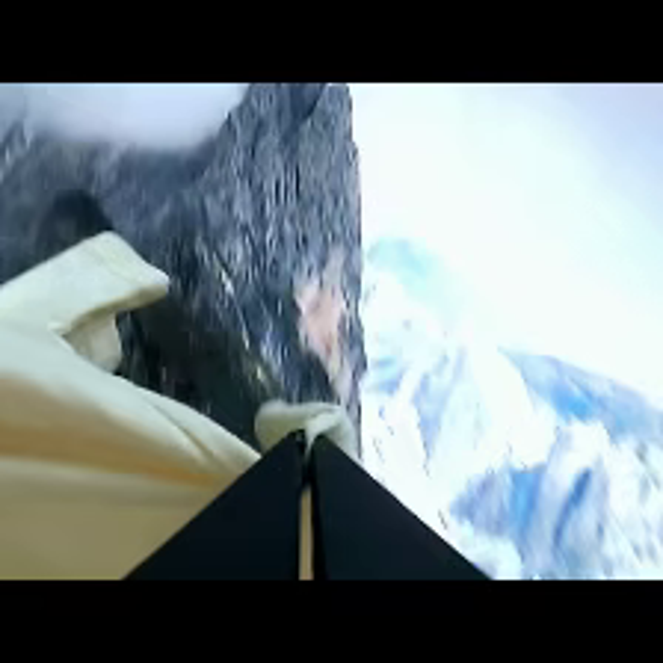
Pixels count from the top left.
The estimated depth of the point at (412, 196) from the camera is 0.472 m.
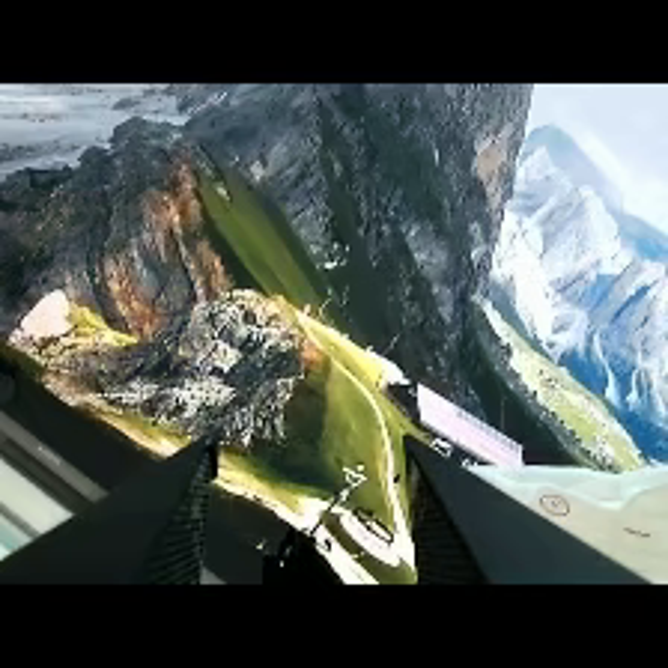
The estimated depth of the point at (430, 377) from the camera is 0.588 m.
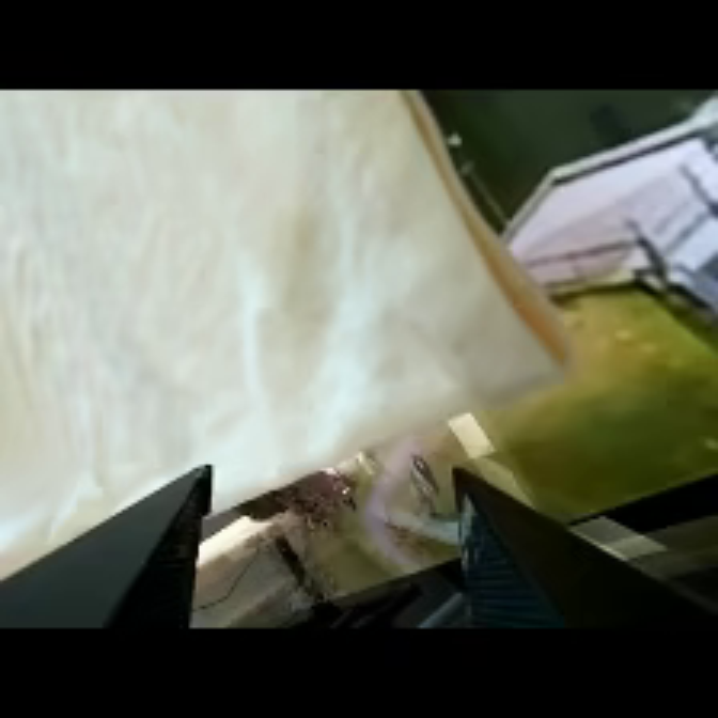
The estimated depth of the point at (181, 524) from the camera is 0.141 m.
